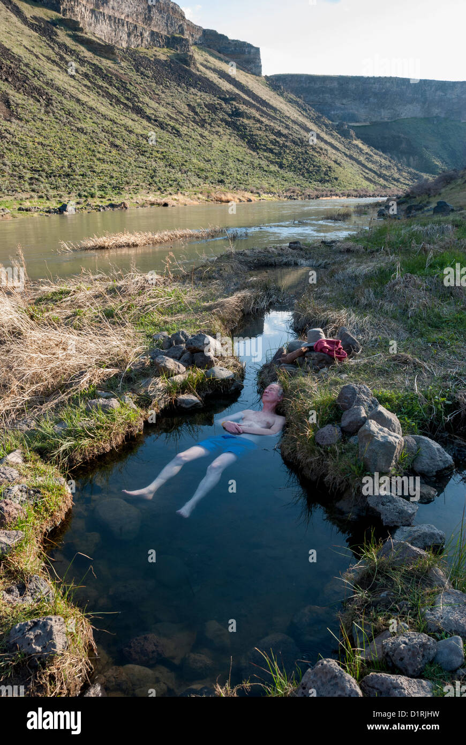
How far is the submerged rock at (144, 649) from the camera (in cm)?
311.9
